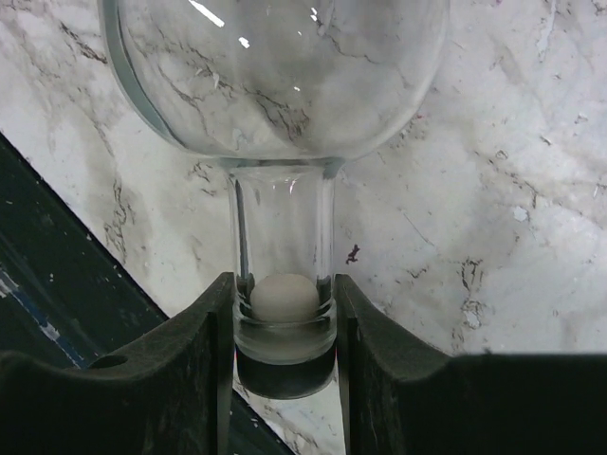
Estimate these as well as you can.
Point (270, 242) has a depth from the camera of 135 millimeters.
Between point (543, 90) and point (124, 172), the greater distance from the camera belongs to point (124, 172).
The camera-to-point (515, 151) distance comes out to 148 millimeters.
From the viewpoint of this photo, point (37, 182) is 210 millimeters away.
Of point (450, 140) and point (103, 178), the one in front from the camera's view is point (450, 140).
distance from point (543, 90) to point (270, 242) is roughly 108 millimeters
